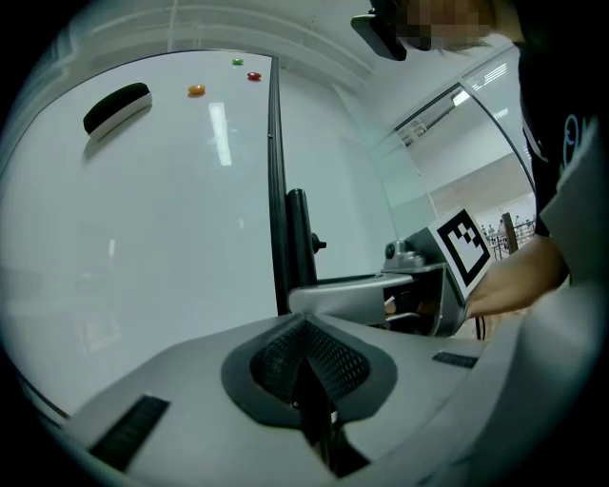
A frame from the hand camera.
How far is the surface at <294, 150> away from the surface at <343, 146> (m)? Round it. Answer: about 0.50 m
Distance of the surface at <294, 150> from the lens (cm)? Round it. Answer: about 75 cm
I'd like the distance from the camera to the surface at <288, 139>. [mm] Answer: about 753 mm
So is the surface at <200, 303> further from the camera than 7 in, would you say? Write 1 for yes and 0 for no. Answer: 1
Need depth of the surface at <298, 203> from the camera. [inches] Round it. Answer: about 6 in
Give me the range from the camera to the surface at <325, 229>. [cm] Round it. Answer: about 71 cm
